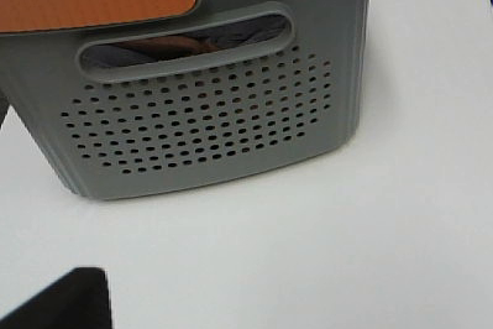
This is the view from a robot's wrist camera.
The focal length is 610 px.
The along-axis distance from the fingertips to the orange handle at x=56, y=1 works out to 20.6cm.
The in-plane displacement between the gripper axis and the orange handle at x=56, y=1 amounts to 12.3cm left and 3.3cm up.
